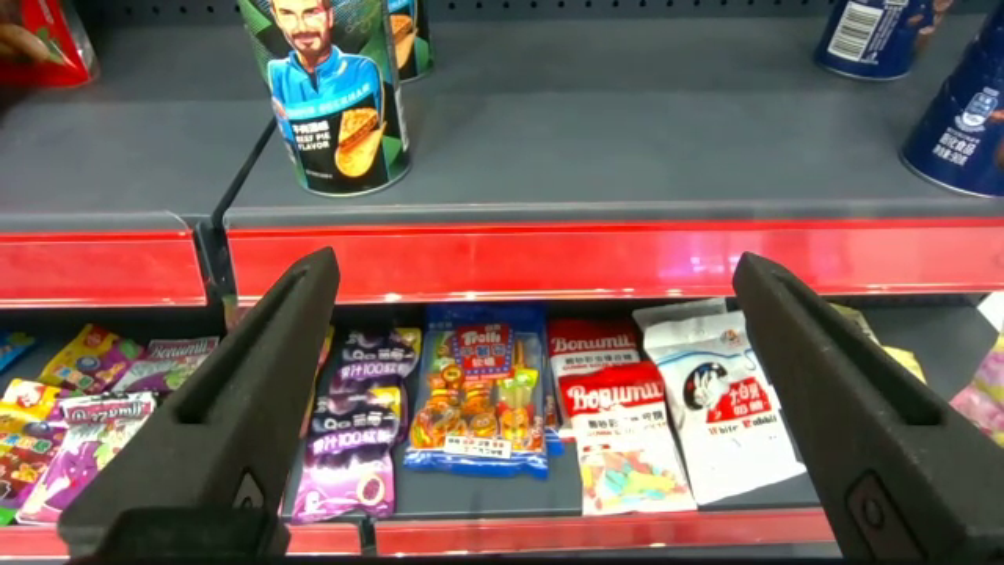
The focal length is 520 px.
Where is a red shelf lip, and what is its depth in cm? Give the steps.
Location: (904, 256)
Edges: (615, 223), (616, 296)
Span in pixels = √((616 − 615)² + (296 − 223)²) = 73 px
Actual span ≈ 3.9 cm
Distance from the camera = focal length × actual span / span in pixels = 520 × 3.9 / 73 = 27.8 cm
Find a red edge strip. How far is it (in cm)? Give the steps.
Location: (116, 267)
Edges: (102, 232), (103, 304)
Span in pixels = √((103 − 102)² + (304 − 232)²) = 72 px
Actual span ≈ 4.0 cm
Distance from the camera = focal length × actual span / span in pixels = 520 × 4.0 / 72 = 28.9 cm
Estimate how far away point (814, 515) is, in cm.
57.8
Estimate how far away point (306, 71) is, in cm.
22.9
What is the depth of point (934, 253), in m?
0.266
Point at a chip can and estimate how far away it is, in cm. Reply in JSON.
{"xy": [322, 46], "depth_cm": 22.2}
